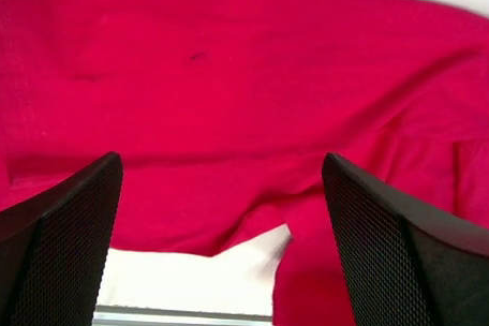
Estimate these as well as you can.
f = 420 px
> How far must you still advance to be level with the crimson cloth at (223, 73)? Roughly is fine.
15 centimetres along the approach axis.
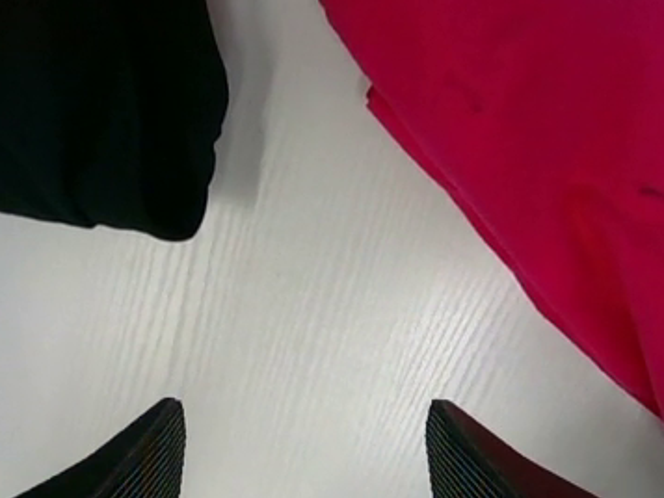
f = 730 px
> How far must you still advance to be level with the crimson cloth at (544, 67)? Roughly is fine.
15 centimetres along the approach axis.
